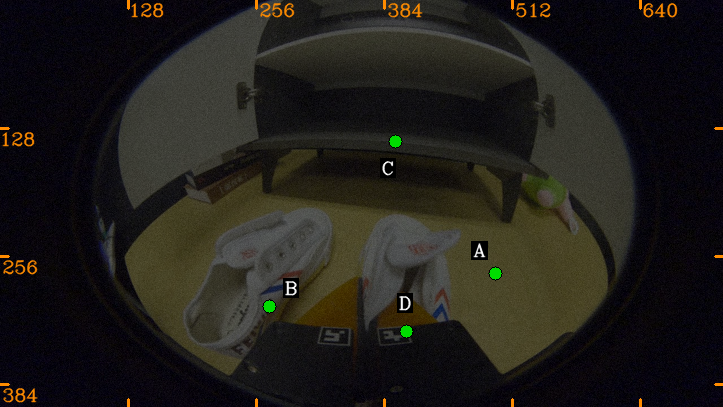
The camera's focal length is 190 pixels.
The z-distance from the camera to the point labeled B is 0.105 m.
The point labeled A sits 0.175 m from the camera.
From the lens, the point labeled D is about 0.065 m away.
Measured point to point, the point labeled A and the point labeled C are 0.235 m apart.
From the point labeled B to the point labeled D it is 0.102 m.
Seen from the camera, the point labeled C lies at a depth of 0.208 m.
